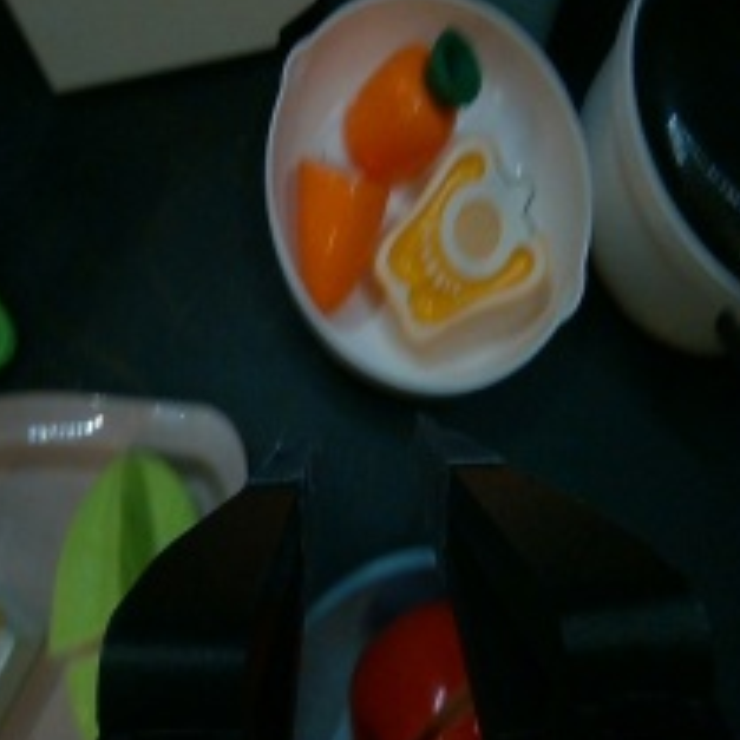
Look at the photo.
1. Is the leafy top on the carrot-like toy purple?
No, it is green.
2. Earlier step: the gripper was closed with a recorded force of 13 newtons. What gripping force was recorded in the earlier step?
13 newtons
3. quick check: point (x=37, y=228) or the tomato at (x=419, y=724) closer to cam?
The tomato at (x=419, y=724).
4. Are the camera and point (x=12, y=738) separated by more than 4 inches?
Yes.
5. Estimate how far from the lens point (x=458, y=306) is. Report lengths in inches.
8.3 inches.
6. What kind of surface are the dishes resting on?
The dishes are resting on a dark, flat surface.
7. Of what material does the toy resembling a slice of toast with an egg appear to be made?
It appears to be made of moulded plastic.
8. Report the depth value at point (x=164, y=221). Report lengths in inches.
9.0 inches.
